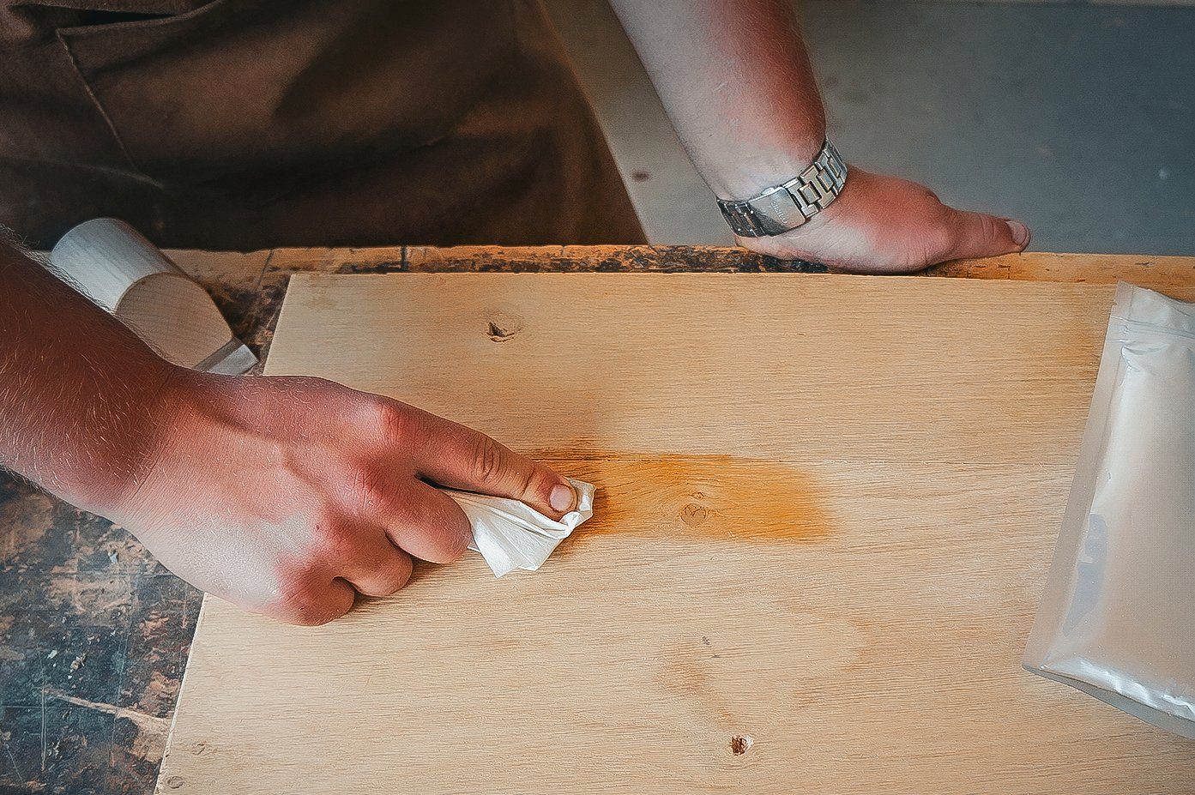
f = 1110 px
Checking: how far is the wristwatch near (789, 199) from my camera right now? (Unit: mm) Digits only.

522

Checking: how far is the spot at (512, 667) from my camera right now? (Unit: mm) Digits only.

413

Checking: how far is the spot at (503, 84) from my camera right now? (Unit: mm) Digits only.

625

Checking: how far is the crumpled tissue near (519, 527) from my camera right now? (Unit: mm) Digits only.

429

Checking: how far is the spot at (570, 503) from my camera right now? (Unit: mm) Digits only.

437

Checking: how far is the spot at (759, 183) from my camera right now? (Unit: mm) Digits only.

533

